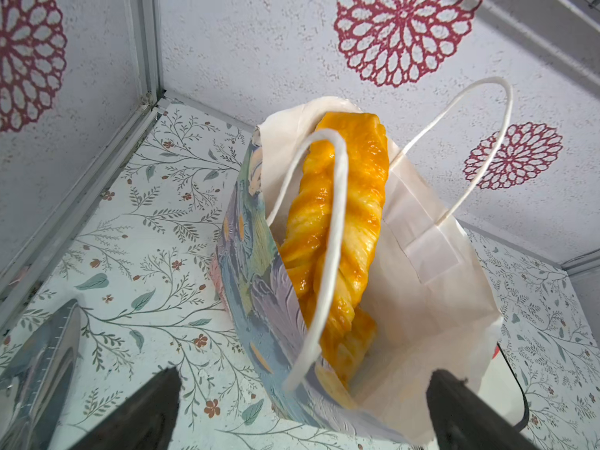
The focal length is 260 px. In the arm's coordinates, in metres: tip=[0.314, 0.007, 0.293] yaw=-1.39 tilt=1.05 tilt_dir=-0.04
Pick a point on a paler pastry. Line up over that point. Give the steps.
Paler pastry: at (350, 350)
Spot straight below the gripper: (222, 399)
Gap right in the picture: about 0.097 m
Gap up in the picture: about 0.036 m
Picture right, in the arm's axes = (cos(yaw), sin(yaw)) = (cos(-1.39), sin(-1.39)) = (0.180, -0.984)
Picture up, in the arm's axes = (-sin(yaw), cos(yaw)) = (0.984, 0.180)
Move = gap right * picture right + gap up * picture up = 0.097 * (0.180, -0.984) + 0.036 * (0.984, 0.180) = (0.053, -0.089) m
New position = tip + move = (0.314, 0.007) + (0.053, -0.089) = (0.367, -0.082) m
Distance to move = sqrt(0.053^2 + (-0.089)^2) = 0.104 m
Lined up before moving (within 0.02 m)? 0.104 >= 0.02, so no
